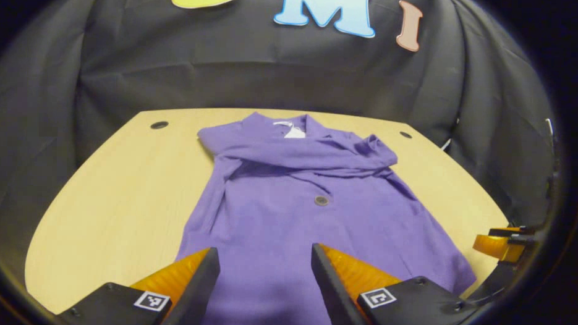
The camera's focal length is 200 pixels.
The collar seen at [289, 128] sits 574 mm from the camera.
A straight line from point [228, 225] to the collar seen at [289, 128] would be 397 mm long.
The camera is separated from the button seen at [321, 200] by 320 mm.
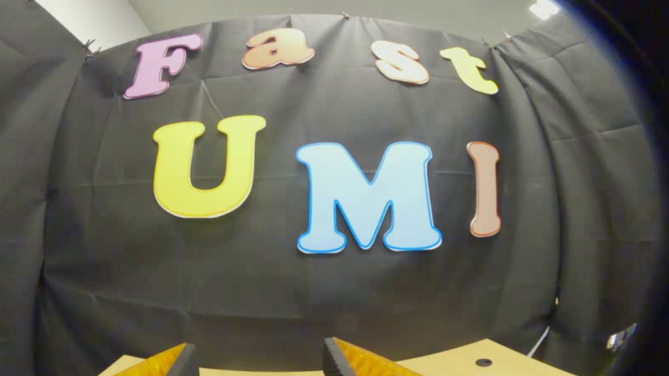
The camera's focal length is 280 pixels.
Point [293, 295] sits 601 mm from the camera.
A straight line from point [293, 295] to point [170, 107] would be 757 mm long.
The camera is separated from point [229, 108] by 745 mm.
